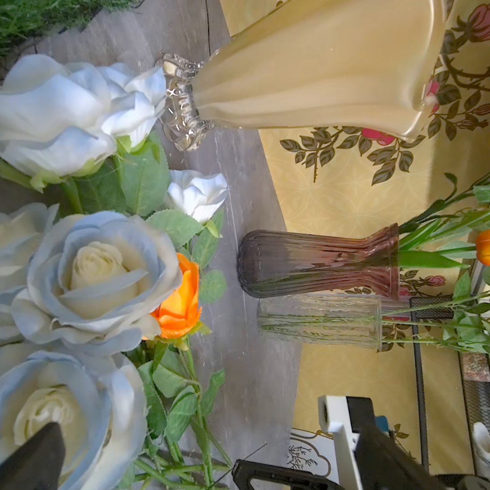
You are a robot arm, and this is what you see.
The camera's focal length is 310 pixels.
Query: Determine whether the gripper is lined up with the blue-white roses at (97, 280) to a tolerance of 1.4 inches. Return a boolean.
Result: false
